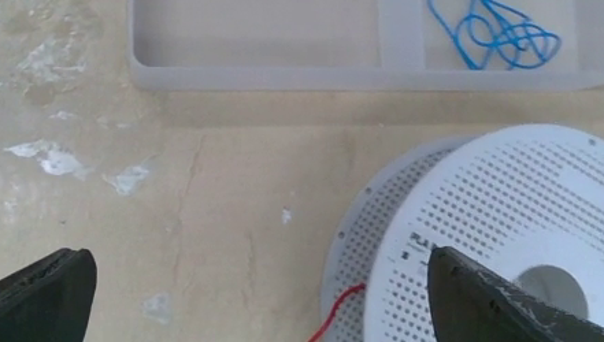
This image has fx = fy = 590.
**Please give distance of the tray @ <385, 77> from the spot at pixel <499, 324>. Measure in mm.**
That's roughly 232 mm.

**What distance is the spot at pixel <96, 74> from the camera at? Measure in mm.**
305 mm, roughly.

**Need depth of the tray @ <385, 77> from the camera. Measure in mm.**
It's 319 mm away.

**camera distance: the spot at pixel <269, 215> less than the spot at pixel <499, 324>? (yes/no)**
no

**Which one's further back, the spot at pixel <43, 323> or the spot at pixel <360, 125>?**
My answer is the spot at pixel <360, 125>.

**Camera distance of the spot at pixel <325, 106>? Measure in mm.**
I'd estimate 341 mm.

